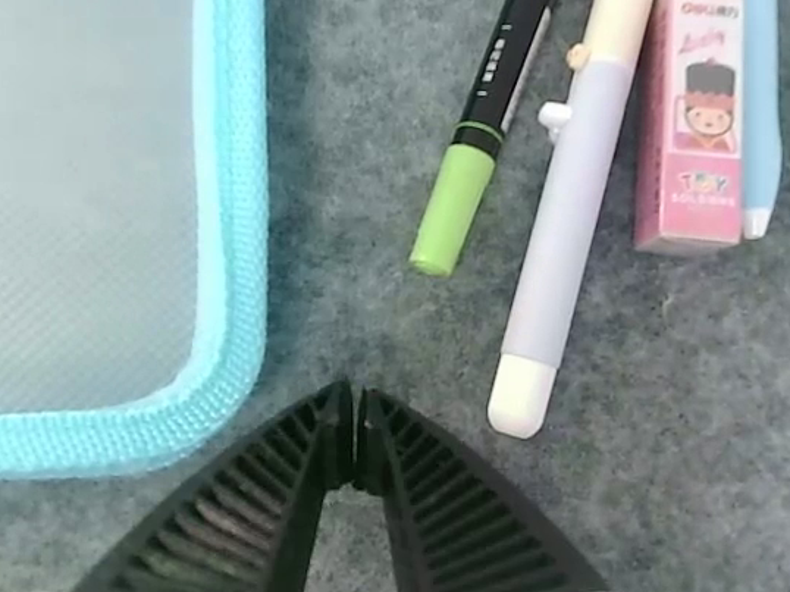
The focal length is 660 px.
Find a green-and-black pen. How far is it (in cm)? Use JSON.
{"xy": [469, 163], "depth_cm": 13.3}
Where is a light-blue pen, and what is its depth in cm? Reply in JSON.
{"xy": [762, 152], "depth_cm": 13.8}
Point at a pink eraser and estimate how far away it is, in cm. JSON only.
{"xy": [690, 141], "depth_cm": 13.3}
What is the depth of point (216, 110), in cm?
12.9
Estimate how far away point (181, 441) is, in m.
0.120
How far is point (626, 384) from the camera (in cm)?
14.3
